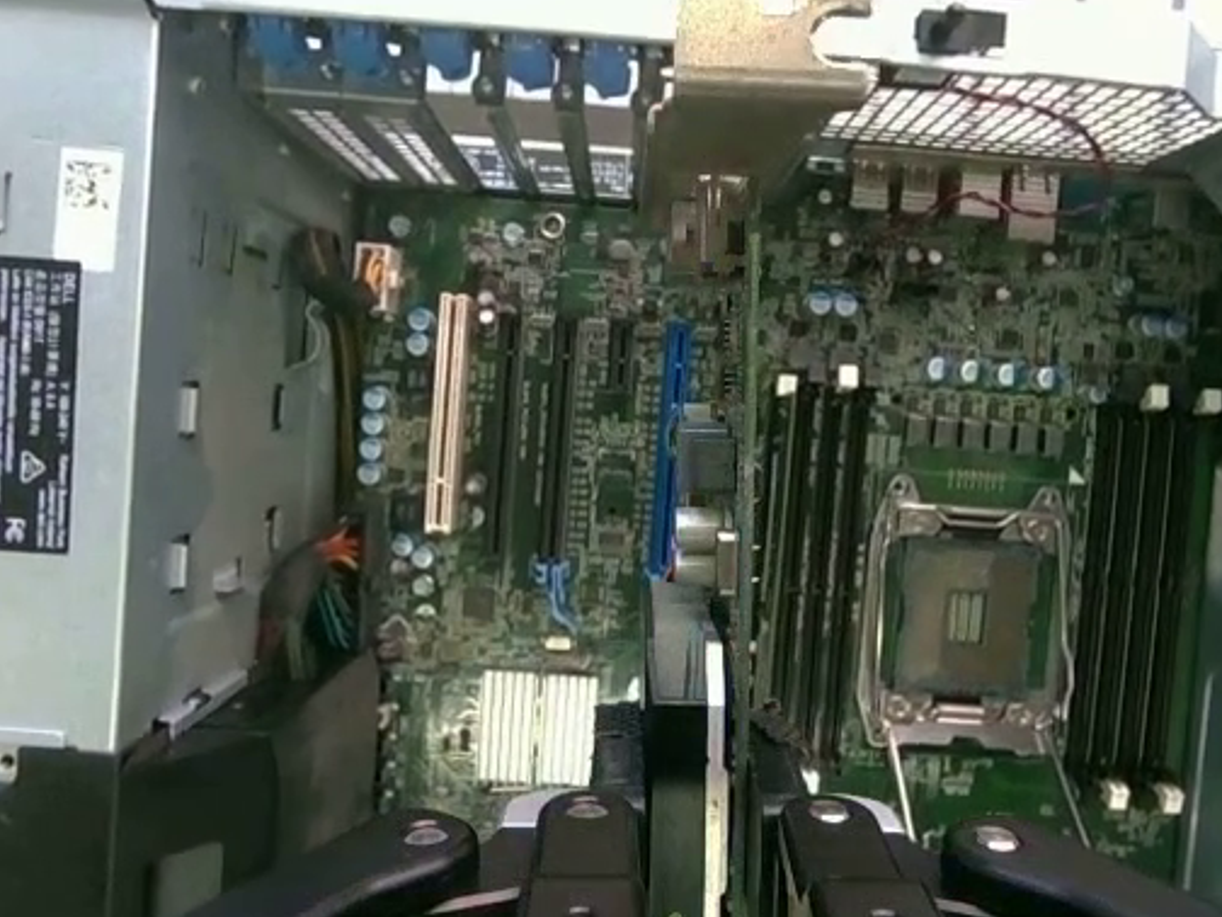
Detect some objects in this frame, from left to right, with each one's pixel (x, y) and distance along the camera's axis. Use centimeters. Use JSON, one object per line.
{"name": "white PCI slot", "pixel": [447, 440], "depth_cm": 34.1}
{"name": "black RAM slot", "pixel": [507, 408], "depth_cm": 35.0}
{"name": "black RAM slot", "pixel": [566, 333], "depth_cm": 35.2}
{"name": "black RAM slot", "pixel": [621, 338], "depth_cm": 34.7}
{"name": "blue PCIe slot", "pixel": [675, 394], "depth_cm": 34.8}
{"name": "black RAM slot", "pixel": [774, 420], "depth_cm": 35.4}
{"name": "black RAM slot", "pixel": [794, 488], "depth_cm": 35.3}
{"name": "black RAM slot", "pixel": [813, 614], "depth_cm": 35.5}
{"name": "black RAM slot", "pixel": [849, 513], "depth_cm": 35.4}
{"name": "silver CPU socket", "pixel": [963, 619], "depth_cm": 35.8}
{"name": "black RAM slot", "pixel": [1082, 733], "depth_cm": 35.7}
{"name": "black RAM slot", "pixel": [1123, 600], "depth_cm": 35.6}
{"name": "black RAM slot", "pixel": [1155, 476], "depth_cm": 35.5}
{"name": "black RAM slot", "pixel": [1191, 437], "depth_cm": 35.4}

